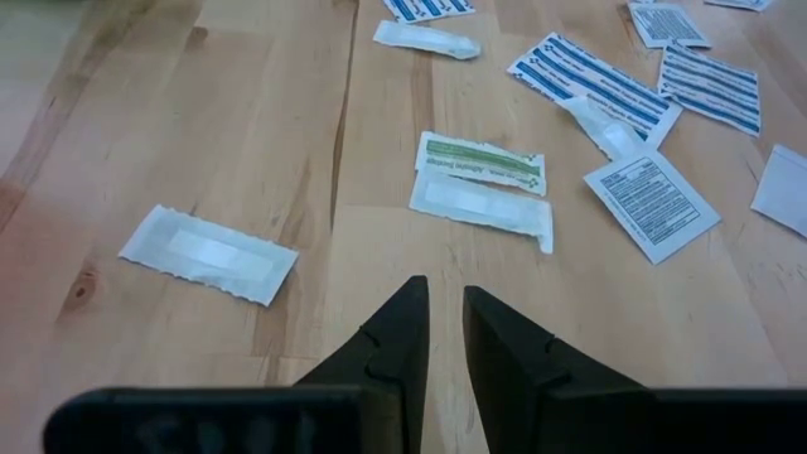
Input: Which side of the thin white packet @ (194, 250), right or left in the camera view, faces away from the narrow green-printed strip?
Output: left
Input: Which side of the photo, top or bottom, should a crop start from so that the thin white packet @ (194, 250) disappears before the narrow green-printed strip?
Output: bottom
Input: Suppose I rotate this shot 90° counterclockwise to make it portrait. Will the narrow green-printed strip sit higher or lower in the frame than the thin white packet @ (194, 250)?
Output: higher
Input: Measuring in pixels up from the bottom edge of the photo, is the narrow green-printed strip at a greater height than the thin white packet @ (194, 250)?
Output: yes
